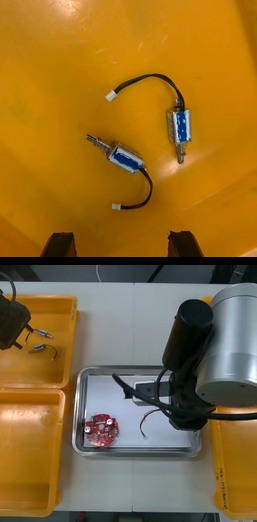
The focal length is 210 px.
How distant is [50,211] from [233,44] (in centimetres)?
22.0

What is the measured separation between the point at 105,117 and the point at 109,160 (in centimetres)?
3.6

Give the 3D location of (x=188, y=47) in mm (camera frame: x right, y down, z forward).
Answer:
(47, -63, 168)

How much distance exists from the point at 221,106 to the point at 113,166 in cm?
11.2

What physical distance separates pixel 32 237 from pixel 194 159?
0.597 ft

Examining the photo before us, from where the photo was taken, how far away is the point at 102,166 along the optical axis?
191mm

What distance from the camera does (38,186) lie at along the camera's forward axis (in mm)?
187

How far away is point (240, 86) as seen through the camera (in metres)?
0.188

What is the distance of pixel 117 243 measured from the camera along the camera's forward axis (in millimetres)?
229

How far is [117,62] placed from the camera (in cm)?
16.2

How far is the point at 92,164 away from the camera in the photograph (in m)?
0.189

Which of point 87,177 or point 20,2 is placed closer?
point 20,2

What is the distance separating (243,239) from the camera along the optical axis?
0.177 metres

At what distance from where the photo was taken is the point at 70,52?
0.154 metres

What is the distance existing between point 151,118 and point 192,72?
5.1 centimetres

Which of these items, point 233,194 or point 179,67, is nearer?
point 179,67

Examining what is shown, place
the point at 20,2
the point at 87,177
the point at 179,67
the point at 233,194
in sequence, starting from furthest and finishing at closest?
1. the point at 233,194
2. the point at 87,177
3. the point at 179,67
4. the point at 20,2

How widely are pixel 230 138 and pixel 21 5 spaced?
0.202 m

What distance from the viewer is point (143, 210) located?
0.218 m

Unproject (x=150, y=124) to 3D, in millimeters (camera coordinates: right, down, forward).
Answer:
(19, -3, 185)

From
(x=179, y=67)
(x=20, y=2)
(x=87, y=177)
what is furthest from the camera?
(x=87, y=177)

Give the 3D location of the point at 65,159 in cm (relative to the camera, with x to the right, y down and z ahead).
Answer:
(-5.6, 2.8, 18.3)
